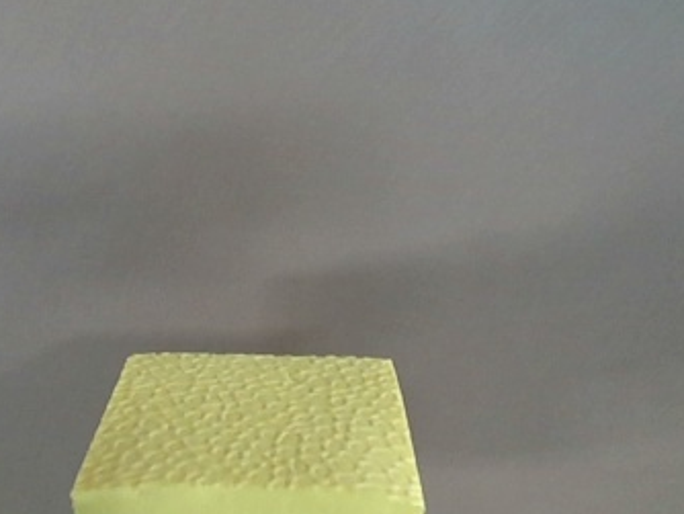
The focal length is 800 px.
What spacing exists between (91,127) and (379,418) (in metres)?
0.12

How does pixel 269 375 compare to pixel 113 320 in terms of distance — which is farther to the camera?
pixel 113 320

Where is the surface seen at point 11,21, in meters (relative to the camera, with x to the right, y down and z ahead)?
(-0.091, -0.064, 0.212)

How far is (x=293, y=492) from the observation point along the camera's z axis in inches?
4.92

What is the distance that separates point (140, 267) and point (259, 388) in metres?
0.09

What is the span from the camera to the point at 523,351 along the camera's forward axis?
24.4 centimetres

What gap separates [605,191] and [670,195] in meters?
0.02

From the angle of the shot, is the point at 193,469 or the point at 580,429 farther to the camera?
the point at 580,429

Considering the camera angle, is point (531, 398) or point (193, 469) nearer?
point (193, 469)

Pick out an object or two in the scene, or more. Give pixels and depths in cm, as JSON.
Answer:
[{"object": "block", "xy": [252, 480], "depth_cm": 12.7}]

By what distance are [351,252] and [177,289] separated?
53 millimetres

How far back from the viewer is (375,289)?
9.33 inches

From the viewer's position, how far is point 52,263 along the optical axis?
23.1 centimetres

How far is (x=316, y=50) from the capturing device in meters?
0.22

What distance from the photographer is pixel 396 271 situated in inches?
9.28

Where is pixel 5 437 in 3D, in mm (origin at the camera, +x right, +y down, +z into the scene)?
(-107, 57, 245)

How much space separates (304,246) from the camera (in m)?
0.23

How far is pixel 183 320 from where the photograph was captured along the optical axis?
0.24 metres
